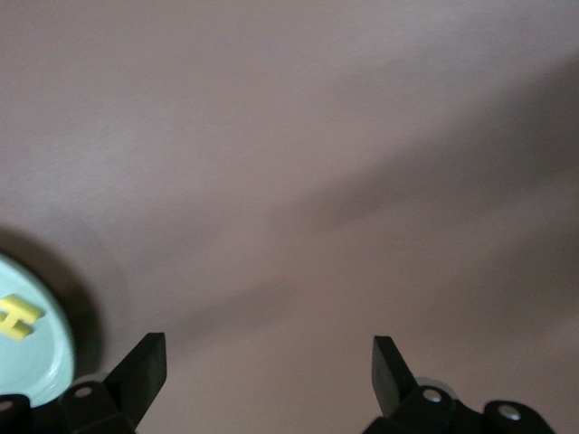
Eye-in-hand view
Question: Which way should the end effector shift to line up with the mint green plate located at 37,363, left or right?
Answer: left

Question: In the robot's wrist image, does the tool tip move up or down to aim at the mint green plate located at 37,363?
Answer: down

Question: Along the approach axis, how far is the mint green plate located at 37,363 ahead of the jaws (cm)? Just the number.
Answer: 13.7

